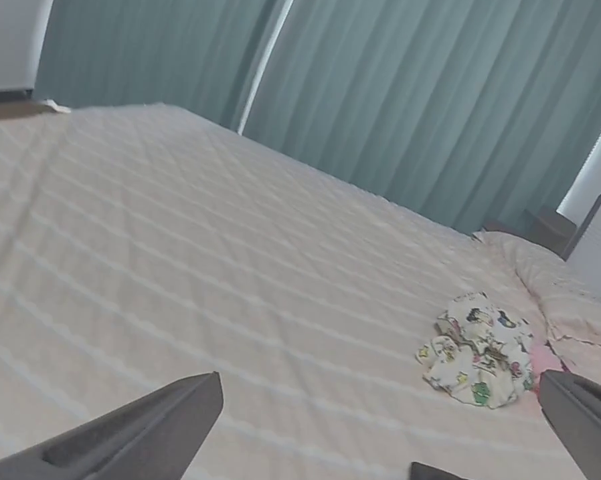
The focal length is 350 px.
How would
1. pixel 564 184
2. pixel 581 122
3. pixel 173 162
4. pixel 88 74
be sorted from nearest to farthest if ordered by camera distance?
1. pixel 173 162
2. pixel 581 122
3. pixel 564 184
4. pixel 88 74

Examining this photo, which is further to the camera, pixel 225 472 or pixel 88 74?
pixel 88 74

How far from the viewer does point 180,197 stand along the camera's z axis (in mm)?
821

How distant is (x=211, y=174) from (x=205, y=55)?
1.062 metres

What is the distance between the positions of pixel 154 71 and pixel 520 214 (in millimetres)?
2221

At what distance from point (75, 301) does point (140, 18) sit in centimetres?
189.1

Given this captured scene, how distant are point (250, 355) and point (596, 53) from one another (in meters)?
2.046

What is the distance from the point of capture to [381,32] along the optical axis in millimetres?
1464

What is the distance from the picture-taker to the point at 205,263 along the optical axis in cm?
64.8

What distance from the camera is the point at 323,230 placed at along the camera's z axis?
0.942 meters

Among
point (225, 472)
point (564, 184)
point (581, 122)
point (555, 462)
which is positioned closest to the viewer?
point (225, 472)

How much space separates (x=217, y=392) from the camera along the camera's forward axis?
3.86 inches

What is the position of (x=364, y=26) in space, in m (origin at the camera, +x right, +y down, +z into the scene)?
(0.273, -1.031, 1.472)

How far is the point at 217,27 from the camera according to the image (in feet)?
5.324

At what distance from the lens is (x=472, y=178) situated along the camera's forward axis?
1643mm

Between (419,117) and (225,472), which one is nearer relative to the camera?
(225,472)

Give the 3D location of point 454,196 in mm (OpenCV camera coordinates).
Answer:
(806, -229, 1703)

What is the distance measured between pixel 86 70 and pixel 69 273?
2014 millimetres

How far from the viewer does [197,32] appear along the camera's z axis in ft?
5.436

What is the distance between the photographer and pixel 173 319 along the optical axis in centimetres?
50.5

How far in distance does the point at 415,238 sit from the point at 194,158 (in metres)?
0.761

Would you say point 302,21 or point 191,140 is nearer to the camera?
point 191,140

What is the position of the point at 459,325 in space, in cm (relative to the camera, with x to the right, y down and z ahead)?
(31.7, 18.2, 65.1)
